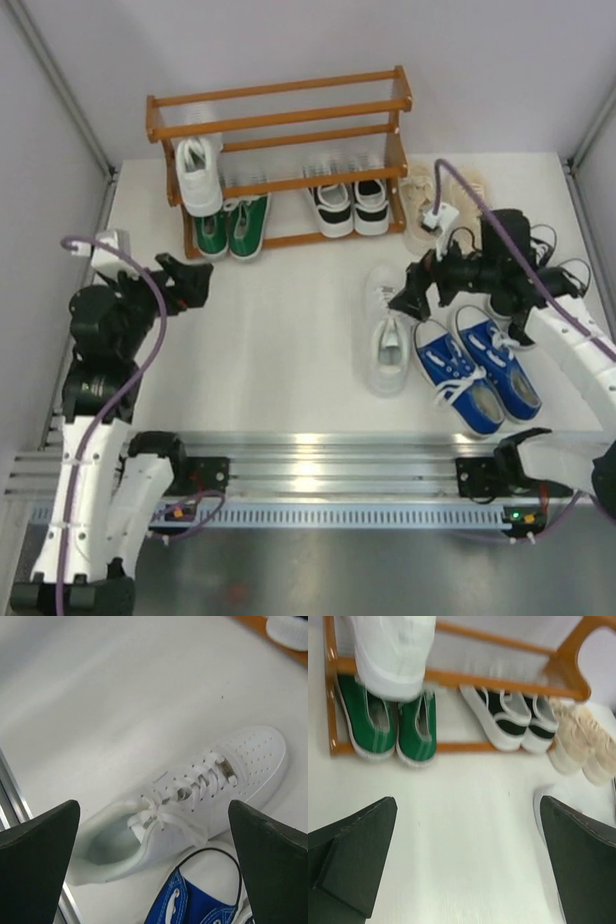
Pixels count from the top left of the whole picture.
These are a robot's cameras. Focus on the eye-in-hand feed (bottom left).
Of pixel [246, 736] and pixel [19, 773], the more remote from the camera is pixel [19, 773].
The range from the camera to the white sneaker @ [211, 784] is 25.4 cm.
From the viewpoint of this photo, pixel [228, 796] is 26.2 cm away.
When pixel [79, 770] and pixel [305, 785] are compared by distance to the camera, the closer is pixel [305, 785].
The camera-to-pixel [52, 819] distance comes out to 11.1 cm.
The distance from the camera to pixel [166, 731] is 36.2 cm.
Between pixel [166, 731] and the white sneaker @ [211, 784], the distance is 13.4 cm.
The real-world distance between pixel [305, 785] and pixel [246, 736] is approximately 10.2 cm.
